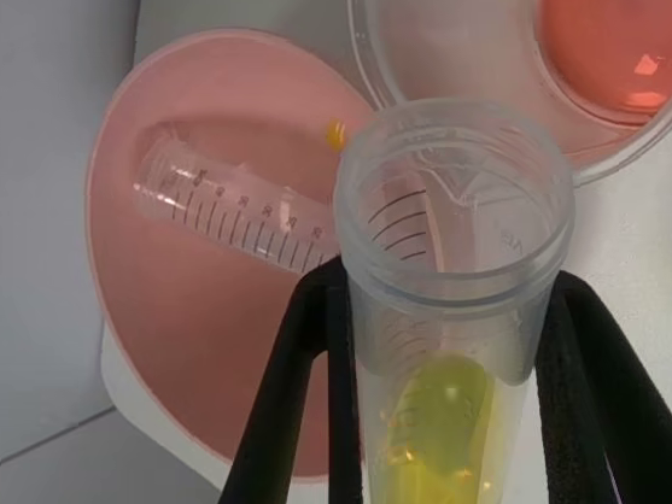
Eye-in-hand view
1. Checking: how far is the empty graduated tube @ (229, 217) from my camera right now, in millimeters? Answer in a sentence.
Looking through the camera, the empty graduated tube @ (229, 217) is about 278 millimeters away.
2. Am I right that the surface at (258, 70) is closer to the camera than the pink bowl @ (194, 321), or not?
Yes
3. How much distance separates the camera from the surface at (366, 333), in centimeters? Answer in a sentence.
The distance from the camera to the surface at (366, 333) is 11.8 centimeters.
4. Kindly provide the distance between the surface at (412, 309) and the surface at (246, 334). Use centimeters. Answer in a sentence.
Taking depth into account, the surface at (412, 309) and the surface at (246, 334) are 22.0 centimeters apart.
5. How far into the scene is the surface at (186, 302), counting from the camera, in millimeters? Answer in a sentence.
The z-distance from the camera to the surface at (186, 302) is 316 millimeters.
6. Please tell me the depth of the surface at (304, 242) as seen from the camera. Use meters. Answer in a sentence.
The surface at (304, 242) is at a depth of 0.276 meters.
